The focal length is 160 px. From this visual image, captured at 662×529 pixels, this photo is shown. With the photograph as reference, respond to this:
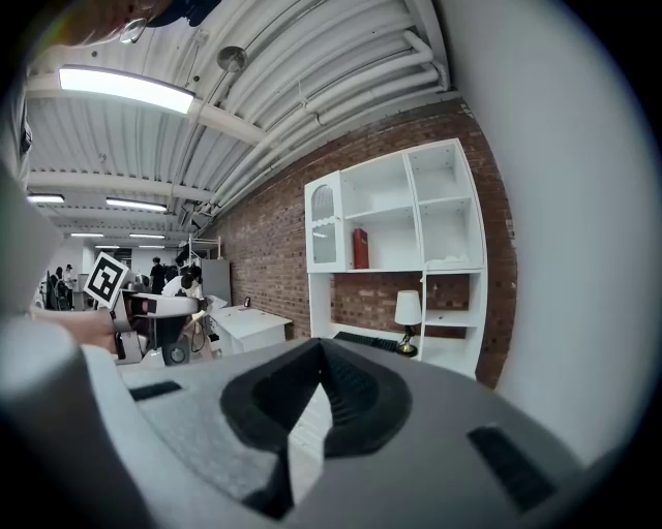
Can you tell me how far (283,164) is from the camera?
1615 mm

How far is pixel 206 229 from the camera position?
3.577 m

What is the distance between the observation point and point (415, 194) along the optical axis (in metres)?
0.660

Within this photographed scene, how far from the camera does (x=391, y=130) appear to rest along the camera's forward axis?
0.951 m

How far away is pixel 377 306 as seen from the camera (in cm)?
108.4

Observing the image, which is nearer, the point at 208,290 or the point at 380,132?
the point at 380,132

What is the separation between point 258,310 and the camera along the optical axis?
6.388 feet

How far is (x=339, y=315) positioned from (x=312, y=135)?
1633mm

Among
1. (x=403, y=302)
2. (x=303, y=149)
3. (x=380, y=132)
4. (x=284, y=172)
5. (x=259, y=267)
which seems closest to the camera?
(x=403, y=302)

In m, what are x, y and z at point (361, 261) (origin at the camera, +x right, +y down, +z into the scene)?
(0.229, -0.028, 0.937)

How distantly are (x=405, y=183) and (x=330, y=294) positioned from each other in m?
1.020

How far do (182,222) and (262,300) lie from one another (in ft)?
10.493

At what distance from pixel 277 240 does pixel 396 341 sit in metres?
1.511

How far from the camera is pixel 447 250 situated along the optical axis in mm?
757

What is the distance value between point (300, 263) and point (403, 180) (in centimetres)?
112.4

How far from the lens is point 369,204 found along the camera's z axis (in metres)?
1.021

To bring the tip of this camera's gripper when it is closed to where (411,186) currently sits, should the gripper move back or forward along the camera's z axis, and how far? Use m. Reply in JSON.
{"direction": "forward", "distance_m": 0.560}

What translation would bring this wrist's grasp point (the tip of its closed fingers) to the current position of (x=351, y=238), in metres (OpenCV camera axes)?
(0.173, -0.228, 0.833)

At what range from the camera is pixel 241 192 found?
1.990 meters

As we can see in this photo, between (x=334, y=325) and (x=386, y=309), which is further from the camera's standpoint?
(x=334, y=325)

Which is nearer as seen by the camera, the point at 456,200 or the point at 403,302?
the point at 456,200

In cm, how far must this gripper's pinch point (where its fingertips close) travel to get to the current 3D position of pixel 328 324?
116.8

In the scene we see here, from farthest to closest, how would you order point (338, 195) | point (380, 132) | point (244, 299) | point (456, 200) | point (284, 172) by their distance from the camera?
1. point (244, 299)
2. point (284, 172)
3. point (380, 132)
4. point (338, 195)
5. point (456, 200)

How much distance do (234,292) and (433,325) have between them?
2762 millimetres

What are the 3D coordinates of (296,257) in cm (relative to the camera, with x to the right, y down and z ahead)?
(-27.9, -8.8, 155.2)

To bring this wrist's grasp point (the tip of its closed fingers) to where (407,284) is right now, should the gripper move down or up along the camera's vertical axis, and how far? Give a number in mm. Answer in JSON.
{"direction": "down", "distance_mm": 67}

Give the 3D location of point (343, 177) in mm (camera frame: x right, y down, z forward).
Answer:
(128, -577, 921)
